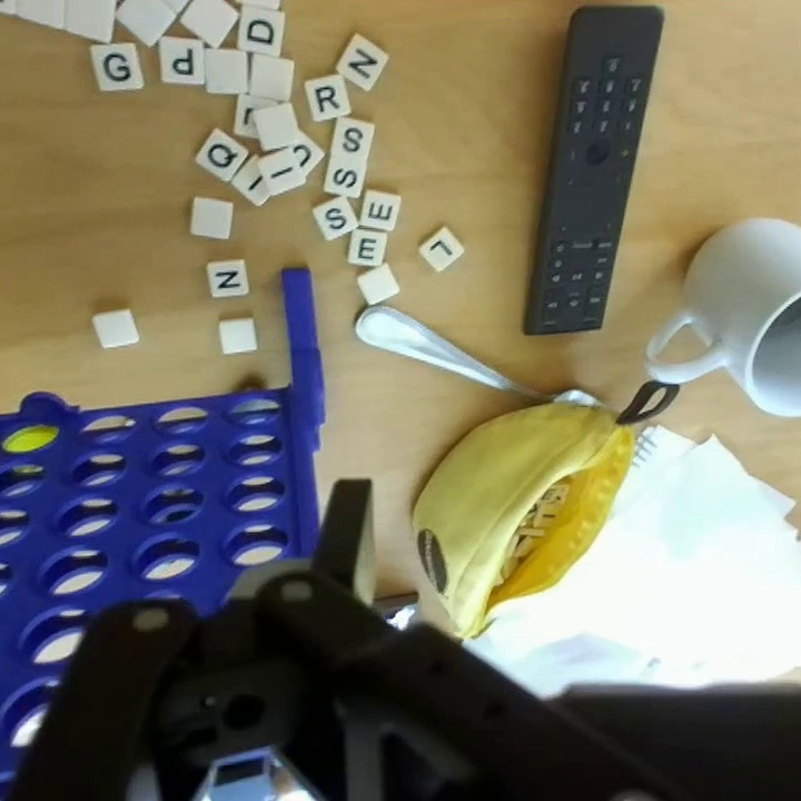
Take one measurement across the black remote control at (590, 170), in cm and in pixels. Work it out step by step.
True size ≈ 4.6 cm
Opposite edges: (549, 162), (632, 179)
Apparent size = √((632 − 549)² + (179 − 162)²) = 85 px
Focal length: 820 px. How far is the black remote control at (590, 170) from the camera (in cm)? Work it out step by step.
Distance from the camera = focal length × true size ÷ apparent size = 820 × 4.6 ÷ 85 = 44.4 cm
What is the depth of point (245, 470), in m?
0.381
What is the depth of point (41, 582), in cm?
32.4
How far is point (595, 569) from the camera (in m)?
0.631
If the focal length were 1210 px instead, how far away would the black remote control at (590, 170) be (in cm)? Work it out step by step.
Distance from the camera = focal length × true size ÷ apparent size = 1210 × 4.6 ÷ 85 = 65.5 cm
